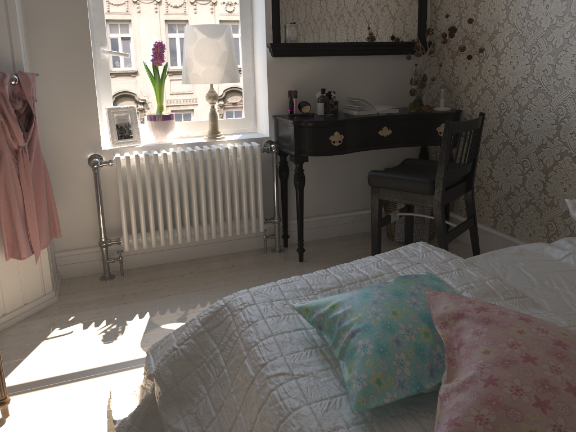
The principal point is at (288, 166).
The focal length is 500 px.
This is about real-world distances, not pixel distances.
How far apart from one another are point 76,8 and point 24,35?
0.98ft

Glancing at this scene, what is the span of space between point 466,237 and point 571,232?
76 centimetres

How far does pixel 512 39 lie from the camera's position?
8.56 feet

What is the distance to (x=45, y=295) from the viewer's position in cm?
240

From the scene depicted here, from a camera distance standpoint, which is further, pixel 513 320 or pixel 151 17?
pixel 151 17

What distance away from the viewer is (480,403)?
2.40 feet

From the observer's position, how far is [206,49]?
2.72 m

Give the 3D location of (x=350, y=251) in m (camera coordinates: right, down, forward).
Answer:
(0.38, 0.52, 3.00)

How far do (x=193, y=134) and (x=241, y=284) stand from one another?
3.34 ft

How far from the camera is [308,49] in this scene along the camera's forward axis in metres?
2.93

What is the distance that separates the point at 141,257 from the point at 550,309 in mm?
2180

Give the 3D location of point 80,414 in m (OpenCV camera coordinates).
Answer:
(-0.69, 0.82, 1.64)

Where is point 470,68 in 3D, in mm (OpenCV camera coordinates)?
(1075, -575, 2924)

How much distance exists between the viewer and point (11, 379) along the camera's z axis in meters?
1.84

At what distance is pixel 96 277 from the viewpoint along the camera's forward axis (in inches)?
107

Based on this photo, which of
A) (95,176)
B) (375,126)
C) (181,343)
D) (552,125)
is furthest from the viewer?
(375,126)

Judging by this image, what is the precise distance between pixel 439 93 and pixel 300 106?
96cm

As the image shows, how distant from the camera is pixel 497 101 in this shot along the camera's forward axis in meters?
2.75

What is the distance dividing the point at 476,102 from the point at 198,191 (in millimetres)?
1701

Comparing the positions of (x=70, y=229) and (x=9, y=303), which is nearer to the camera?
(x=9, y=303)

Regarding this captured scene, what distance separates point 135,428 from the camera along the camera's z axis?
4.29 ft

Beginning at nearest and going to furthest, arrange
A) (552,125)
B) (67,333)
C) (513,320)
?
(513,320) → (67,333) → (552,125)

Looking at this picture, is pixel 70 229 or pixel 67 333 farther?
pixel 70 229
